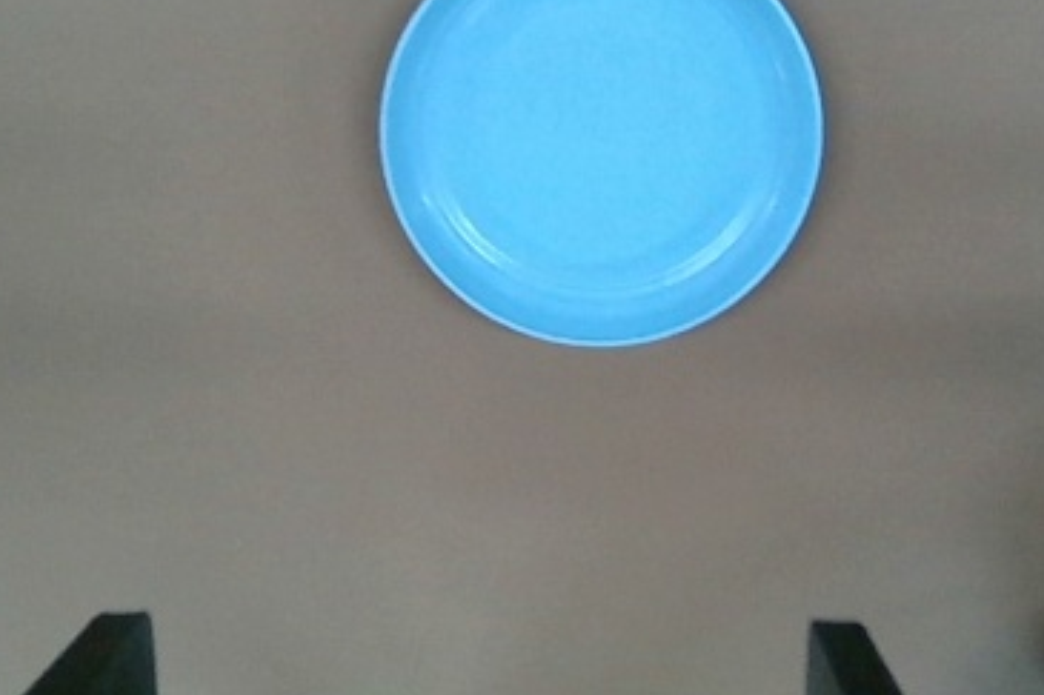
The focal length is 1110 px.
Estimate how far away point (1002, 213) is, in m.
0.520
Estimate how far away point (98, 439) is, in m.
0.575
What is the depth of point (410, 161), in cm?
51.3
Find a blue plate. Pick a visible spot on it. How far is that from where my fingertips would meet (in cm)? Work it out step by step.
Where the fingertips would meet: pixel (492, 647), depth ≈ 16.4 cm
Blue plate: pixel (604, 124), depth ≈ 51.0 cm
Forward = object depth - fingertip depth = 51.0 - 16.4 = 34.6 cm
Right of the fingertips ≈ 2.9 cm
Down from the fingertips ≈ -11.5 cm
Straight-line distance = √(forward² + right² + down²) = √(34.6² + 2.9² + (-11.5)²) = 36.6 cm
